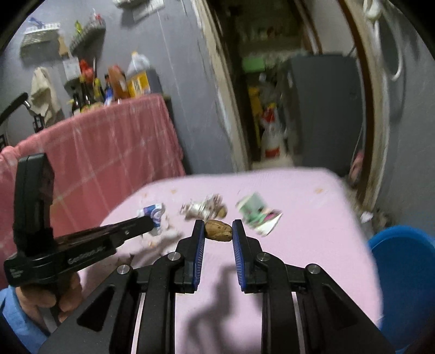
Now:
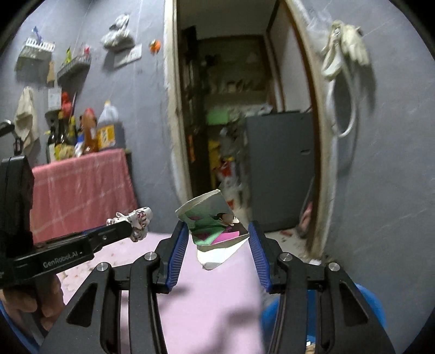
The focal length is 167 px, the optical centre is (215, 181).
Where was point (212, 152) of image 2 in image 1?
[253, 98]
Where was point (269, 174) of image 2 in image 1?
[319, 117]
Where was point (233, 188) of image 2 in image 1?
[278, 136]
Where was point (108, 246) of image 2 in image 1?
[155, 197]
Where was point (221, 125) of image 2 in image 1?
[258, 71]
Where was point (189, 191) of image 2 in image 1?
[240, 131]
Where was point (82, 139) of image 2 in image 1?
[111, 94]
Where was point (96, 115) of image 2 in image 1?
[123, 69]
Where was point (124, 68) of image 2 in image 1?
[147, 19]
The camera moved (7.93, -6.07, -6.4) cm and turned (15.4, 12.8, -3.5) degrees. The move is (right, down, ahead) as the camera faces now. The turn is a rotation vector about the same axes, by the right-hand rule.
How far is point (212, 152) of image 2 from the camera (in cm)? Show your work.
In image 1: (253, 98)
Lens distortion: too large to triangulate
Depth by eye ≈ 161.2 cm
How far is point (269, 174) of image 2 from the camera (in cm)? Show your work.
In image 1: (319, 117)
Lens distortion: too large to triangulate
Depth by eye ≈ 105.4 cm
